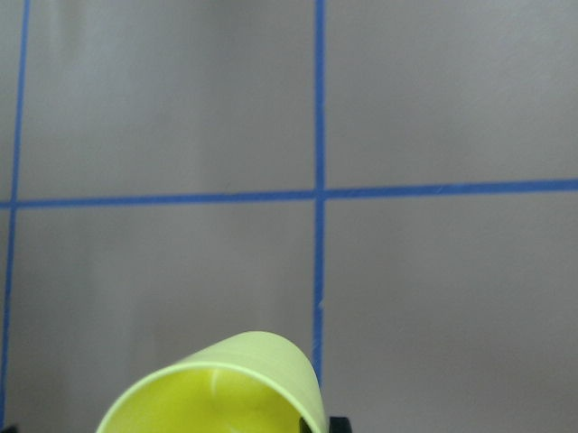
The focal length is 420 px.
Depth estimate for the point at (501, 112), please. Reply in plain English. Relative to the camera, the point at (501, 112) sits at a depth of 0.359 metres.
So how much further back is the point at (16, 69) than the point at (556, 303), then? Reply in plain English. The point at (16, 69) sits deeper in the scene than the point at (556, 303), by 0.207 metres.
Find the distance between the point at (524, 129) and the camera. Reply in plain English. From the look of it, the point at (524, 129) is 0.352 metres from the camera.
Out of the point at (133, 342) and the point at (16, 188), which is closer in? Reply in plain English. The nearer to the camera, of the point at (133, 342) and the point at (16, 188), is the point at (133, 342).
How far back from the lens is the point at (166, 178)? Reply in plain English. The point at (166, 178) is at a depth of 0.458 metres.
